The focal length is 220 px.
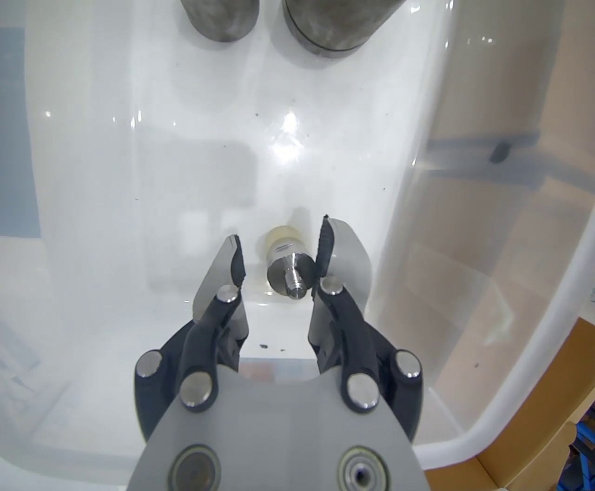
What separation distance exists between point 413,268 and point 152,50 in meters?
0.19

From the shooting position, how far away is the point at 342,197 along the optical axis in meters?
0.15

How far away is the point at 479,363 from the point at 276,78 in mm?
174

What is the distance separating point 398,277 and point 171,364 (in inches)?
5.49

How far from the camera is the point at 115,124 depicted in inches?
4.59

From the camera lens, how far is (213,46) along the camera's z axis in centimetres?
11.2

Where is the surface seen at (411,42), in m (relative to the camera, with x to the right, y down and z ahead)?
(0.072, -0.114, 0.121)

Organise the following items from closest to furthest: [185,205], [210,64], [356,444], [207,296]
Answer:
[356,444]
[207,296]
[210,64]
[185,205]

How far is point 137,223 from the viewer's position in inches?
5.40

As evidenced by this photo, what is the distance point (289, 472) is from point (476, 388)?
100mm

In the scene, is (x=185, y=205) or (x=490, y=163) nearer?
(x=490, y=163)

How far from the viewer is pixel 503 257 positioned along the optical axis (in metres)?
0.09

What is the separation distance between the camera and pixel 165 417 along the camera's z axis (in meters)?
0.05

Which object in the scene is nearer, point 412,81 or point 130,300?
point 412,81

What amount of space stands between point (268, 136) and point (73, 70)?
0.11 metres

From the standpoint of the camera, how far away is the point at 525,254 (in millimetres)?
79

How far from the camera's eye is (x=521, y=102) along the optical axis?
8.2 cm

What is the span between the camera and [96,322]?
0.15m

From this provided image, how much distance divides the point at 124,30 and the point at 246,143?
8.2 cm

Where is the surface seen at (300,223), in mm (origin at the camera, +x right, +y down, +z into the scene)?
(7, -9, 150)

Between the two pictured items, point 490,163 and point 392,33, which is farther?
point 392,33

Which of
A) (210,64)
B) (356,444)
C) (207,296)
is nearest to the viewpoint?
(356,444)

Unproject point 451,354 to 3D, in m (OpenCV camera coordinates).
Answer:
(0.082, 0.060, 0.107)
